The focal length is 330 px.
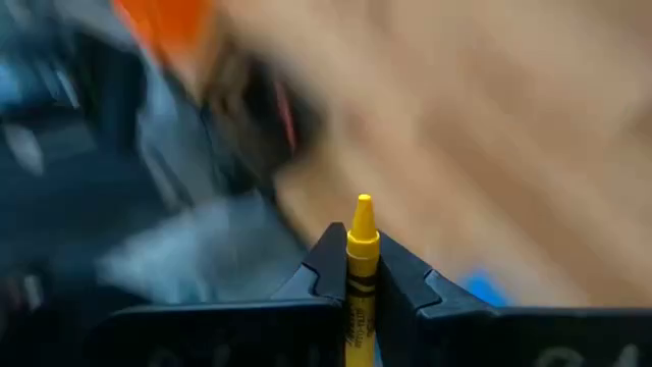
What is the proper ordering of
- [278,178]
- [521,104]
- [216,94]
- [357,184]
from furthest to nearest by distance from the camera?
1. [216,94]
2. [278,178]
3. [357,184]
4. [521,104]

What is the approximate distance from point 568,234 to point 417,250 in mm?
125

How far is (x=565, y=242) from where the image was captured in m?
0.245

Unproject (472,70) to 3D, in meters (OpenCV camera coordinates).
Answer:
(0.108, -0.088, 0.254)

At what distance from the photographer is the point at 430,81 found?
0.275m

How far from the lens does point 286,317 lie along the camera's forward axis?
0.036m

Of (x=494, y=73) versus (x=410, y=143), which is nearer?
(x=494, y=73)

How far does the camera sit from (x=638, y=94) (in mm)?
203

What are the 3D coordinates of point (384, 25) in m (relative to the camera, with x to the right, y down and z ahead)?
(0.046, -0.138, 0.286)

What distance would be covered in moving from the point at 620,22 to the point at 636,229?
13.3cm

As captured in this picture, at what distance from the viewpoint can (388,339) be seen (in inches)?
2.95

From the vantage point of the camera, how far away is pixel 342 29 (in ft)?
1.018

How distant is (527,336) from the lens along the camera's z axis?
0.037 m

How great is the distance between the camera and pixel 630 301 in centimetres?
23.1

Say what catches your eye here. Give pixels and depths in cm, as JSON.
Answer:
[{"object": "yellow crayon", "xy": [359, 267], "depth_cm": 8.1}]

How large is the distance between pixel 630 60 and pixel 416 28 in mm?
144

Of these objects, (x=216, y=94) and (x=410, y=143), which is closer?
(x=410, y=143)

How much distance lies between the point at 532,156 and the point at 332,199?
19.7 cm
